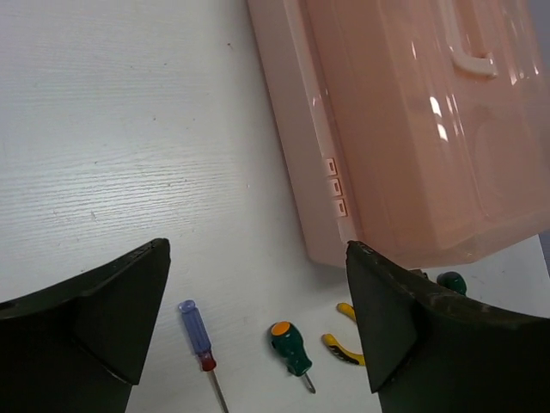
Question: If I push the pink toolbox located at [411, 107] from its right side, will it move away from the centre or toward the centre of the photo? Format: JSON
Answer: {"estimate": "toward the centre"}

Question: Should a rope on the pink toolbox located at [411, 107] be pulled leftwards to centre it in the frame? Format: JSON
Answer: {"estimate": "yes"}

